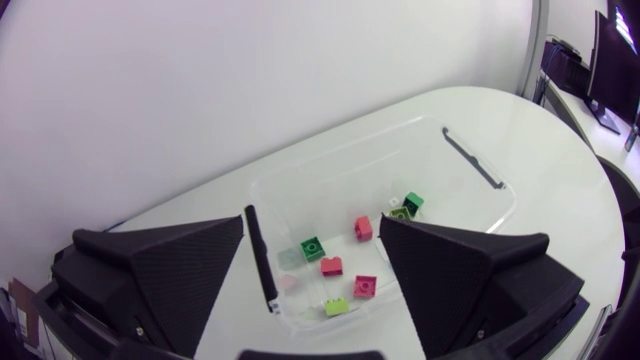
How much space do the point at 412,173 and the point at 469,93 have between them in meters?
0.522

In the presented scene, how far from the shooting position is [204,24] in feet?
1.042

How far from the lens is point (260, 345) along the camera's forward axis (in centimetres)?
26.2

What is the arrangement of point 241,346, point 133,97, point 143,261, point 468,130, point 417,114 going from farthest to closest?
1. point 417,114
2. point 468,130
3. point 133,97
4. point 241,346
5. point 143,261

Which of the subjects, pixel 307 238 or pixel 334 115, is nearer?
pixel 307 238

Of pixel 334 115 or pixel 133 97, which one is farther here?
pixel 334 115

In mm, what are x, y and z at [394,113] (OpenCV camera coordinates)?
(233, -138, 589)

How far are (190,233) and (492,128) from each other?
70.1cm

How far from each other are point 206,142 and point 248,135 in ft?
0.329

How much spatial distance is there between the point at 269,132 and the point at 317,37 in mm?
246

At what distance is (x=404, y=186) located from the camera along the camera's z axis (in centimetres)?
35.9

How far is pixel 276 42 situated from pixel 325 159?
0.910 feet

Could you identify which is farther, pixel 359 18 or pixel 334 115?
pixel 334 115

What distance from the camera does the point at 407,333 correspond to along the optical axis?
240 millimetres

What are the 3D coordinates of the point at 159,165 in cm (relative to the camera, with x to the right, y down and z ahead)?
(-35.7, 0.6, 45.0)

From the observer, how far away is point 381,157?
303 mm

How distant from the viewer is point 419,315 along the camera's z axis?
64 mm

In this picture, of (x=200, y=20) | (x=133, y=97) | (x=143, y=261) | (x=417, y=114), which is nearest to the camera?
(x=143, y=261)

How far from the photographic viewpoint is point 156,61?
317 millimetres

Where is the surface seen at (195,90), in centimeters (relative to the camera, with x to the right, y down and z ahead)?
(-22.8, -14.4, 39.2)

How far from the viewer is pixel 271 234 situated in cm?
24.6

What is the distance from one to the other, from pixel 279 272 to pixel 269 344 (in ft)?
0.626

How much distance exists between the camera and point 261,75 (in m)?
0.434
